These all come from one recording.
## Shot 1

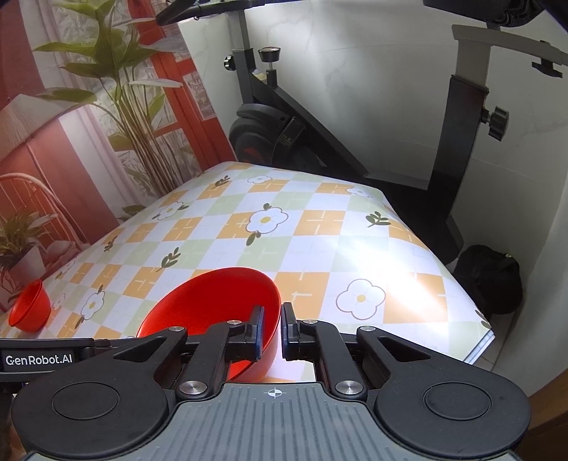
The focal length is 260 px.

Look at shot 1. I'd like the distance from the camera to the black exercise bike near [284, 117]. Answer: 63.9cm
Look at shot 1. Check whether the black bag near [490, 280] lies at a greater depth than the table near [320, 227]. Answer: yes
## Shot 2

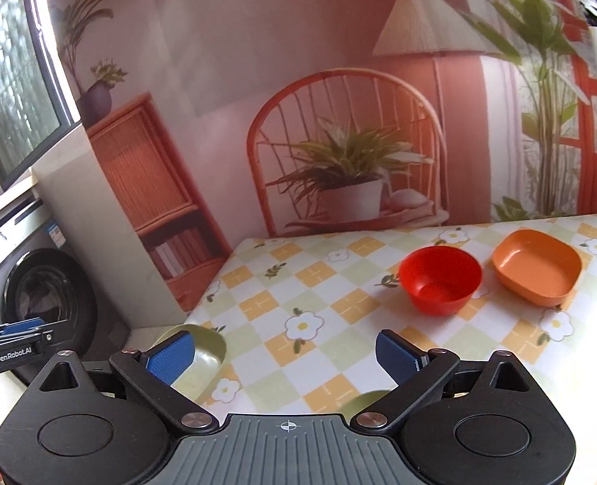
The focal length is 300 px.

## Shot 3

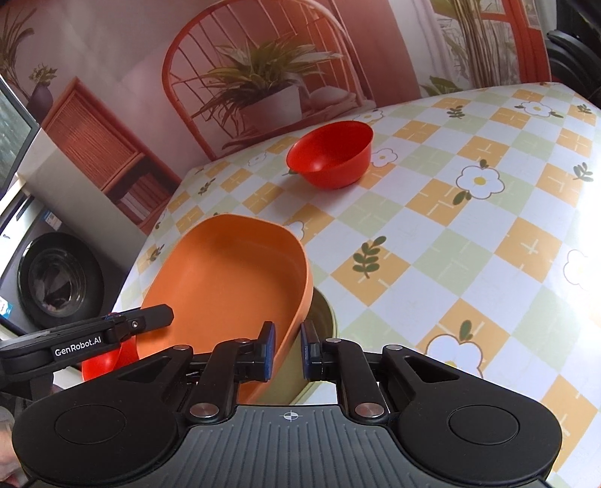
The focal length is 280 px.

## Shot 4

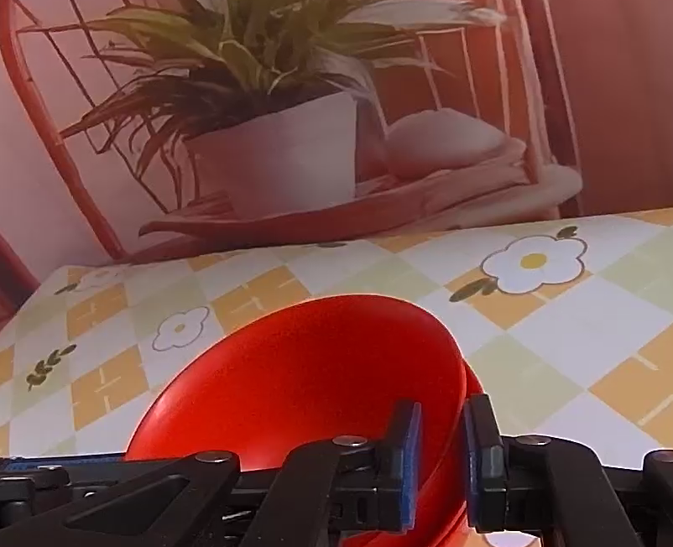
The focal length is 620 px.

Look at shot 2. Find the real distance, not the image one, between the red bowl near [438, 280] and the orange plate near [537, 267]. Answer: 18.3cm
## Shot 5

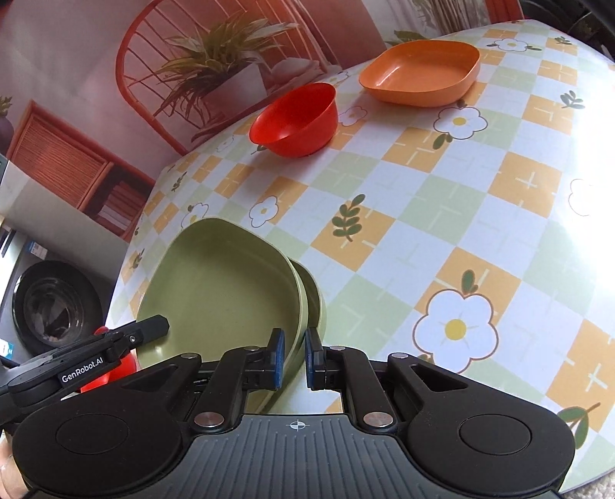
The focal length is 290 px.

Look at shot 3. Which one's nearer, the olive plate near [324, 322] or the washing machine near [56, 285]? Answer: the olive plate
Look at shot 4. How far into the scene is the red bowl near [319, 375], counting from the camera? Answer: 20.5cm
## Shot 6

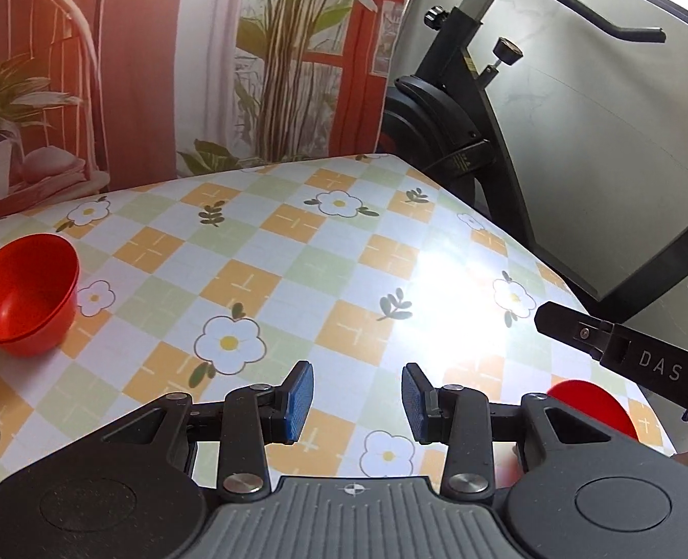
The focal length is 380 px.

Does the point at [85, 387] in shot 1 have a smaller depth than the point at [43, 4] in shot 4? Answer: yes
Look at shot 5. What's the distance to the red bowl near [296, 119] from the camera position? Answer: 35.0cm
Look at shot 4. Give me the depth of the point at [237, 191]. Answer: 51.7cm
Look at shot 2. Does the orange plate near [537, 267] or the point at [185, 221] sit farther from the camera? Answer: the point at [185, 221]
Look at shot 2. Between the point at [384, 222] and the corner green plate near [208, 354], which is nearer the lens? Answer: the corner green plate near [208, 354]
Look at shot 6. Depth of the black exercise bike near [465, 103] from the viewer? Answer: 67.2cm
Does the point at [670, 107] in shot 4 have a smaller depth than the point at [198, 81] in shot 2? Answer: yes
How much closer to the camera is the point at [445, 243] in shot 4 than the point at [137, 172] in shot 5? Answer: 27.1cm
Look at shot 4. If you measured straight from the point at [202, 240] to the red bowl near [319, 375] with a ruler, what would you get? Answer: 37.5cm
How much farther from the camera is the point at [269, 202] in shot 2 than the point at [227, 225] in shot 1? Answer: 29.5cm
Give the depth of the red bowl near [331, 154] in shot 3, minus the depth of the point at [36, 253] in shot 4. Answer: -22.0cm
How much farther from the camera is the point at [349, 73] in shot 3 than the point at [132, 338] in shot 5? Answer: 31.1cm
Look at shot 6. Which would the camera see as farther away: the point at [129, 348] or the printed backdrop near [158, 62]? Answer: the printed backdrop near [158, 62]
